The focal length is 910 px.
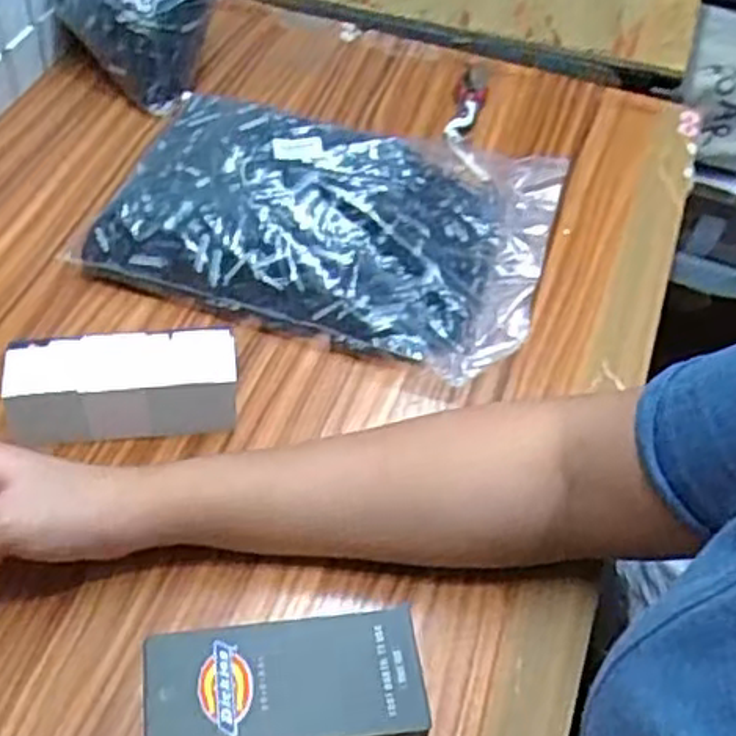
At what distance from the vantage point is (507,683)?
1.428 feet

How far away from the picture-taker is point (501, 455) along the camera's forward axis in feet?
1.424

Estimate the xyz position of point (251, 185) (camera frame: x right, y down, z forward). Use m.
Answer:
(-0.074, -0.115, 0.568)

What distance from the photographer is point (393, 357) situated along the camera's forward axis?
21.56 inches

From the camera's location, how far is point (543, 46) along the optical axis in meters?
0.766

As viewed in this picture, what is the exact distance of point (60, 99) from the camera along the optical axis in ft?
2.295

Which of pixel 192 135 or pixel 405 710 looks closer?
pixel 405 710

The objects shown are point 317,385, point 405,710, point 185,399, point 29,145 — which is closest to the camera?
point 405,710

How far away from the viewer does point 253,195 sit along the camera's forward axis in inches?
22.26

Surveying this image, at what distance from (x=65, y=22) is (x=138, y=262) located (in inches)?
9.74

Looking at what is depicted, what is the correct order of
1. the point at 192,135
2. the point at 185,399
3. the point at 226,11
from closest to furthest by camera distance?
the point at 185,399
the point at 192,135
the point at 226,11

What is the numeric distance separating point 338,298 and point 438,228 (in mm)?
88

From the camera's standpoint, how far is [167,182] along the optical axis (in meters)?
0.571

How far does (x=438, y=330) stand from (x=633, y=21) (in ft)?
1.384

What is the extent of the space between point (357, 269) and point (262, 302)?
0.201ft

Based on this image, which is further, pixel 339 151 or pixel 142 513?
pixel 339 151

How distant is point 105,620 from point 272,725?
0.416ft

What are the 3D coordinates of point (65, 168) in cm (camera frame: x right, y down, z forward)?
(-22.0, -14.5, 64.5)

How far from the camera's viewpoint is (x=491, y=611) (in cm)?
45.9

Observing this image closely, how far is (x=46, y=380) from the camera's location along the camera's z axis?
0.469 m

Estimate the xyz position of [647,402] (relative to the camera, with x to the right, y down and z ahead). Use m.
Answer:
(0.118, 0.014, 0.393)

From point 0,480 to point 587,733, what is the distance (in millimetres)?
268

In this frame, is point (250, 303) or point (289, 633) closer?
point (289, 633)
